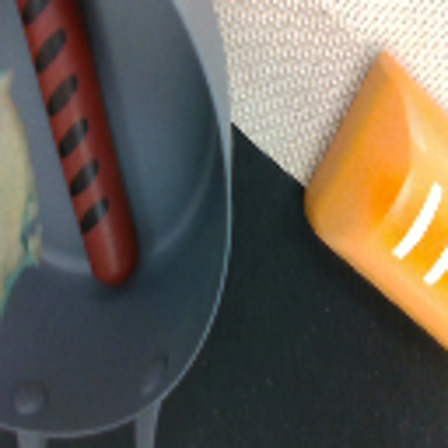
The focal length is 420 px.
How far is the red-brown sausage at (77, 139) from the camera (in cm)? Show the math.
Actual span ≈ 1.8 cm
Endpoints: (59, 145), (106, 132)
Apparent span = √((106 − 59)² + (145 − 132)²) = 49 px
Depth = focal length × actual span ÷ apparent span = 420 × 1.8 ÷ 49 = 15.4 cm
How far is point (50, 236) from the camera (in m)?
0.186
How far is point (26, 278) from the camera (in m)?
0.183
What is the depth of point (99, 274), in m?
0.184
